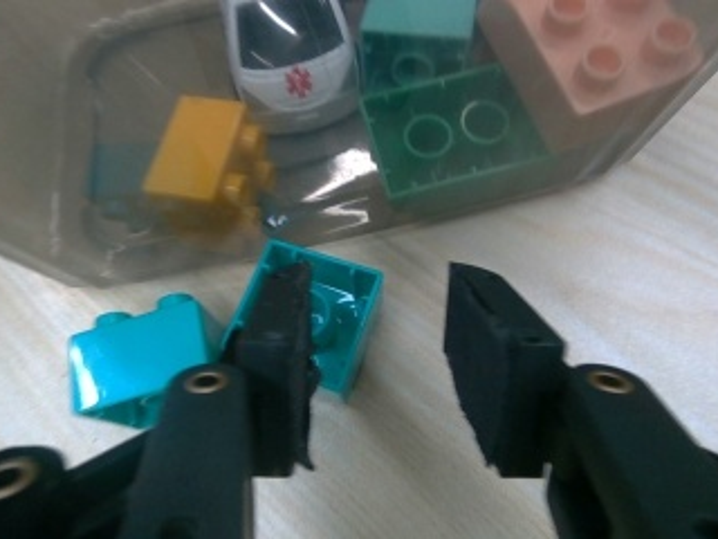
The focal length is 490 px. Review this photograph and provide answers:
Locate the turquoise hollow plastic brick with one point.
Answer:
(321, 315)

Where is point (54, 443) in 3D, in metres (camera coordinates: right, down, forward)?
(-0.085, 0.049, 0.132)

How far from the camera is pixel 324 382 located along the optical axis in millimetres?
120

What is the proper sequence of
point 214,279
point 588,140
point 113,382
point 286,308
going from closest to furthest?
1. point 286,308
2. point 113,382
3. point 588,140
4. point 214,279

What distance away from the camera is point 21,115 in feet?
0.599

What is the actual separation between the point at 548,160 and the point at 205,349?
102 millimetres

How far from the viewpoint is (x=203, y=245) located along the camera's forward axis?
138 millimetres

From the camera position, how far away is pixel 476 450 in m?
0.127

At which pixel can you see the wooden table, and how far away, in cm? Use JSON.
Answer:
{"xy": [674, 270], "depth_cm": 14.4}

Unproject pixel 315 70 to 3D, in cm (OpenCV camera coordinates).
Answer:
(-1.4, -6.1, 14.9)

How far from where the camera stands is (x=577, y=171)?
0.143 meters

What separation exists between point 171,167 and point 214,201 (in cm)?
1.4

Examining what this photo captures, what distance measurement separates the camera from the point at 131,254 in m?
0.134

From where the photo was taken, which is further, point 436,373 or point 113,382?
point 436,373

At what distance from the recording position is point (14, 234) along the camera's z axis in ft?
0.368

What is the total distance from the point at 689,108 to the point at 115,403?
19.5 cm

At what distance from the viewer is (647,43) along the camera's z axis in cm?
10.7

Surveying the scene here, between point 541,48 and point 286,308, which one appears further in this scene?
point 541,48

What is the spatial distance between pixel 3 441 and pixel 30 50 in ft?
0.519
